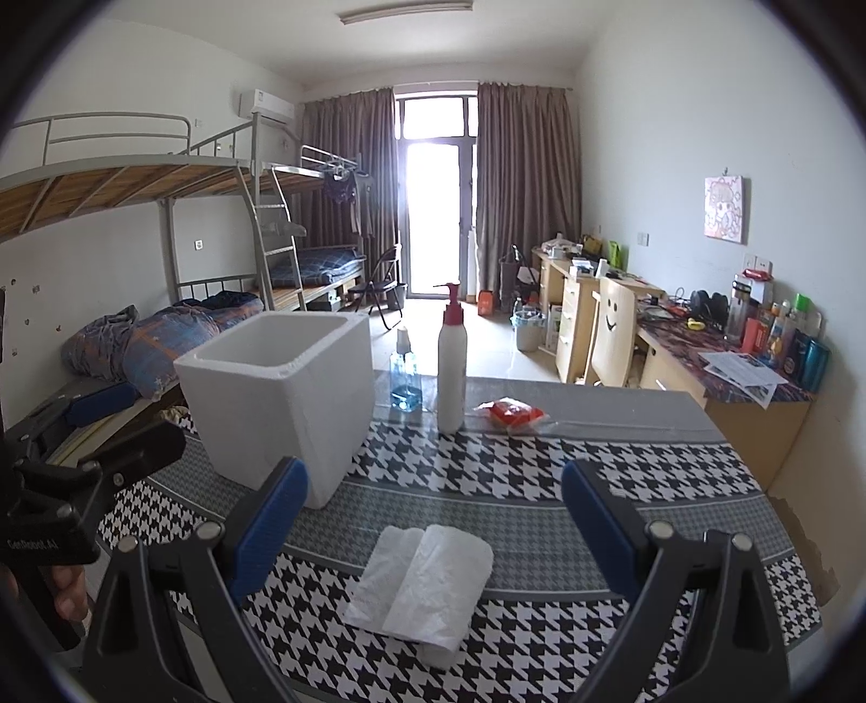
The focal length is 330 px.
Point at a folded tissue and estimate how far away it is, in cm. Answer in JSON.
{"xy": [422, 584], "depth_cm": 22.0}
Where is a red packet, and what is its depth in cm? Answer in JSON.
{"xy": [512, 414], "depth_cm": 44.1}
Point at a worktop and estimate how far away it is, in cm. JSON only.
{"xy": [623, 433], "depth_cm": 42.7}
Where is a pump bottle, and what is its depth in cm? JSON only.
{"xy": [452, 368], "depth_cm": 40.7}
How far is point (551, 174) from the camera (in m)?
3.092
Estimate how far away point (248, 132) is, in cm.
235.8
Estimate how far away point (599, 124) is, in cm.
219.6
